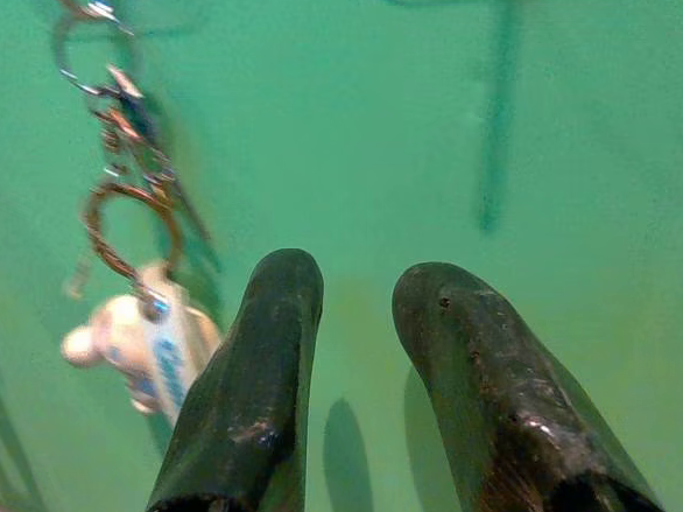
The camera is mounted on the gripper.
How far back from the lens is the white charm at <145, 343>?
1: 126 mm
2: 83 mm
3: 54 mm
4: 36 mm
1

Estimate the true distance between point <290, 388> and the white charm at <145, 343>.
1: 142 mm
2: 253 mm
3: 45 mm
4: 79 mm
4

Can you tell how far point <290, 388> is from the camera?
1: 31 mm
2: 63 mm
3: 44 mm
2

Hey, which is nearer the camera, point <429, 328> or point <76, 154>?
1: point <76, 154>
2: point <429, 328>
2

